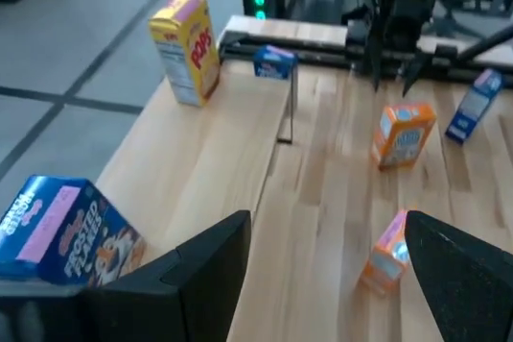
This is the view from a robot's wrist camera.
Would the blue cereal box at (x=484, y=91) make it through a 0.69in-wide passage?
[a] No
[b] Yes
a
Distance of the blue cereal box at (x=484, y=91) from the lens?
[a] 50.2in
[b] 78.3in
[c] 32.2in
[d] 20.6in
d
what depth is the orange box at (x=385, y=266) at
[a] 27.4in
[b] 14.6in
b
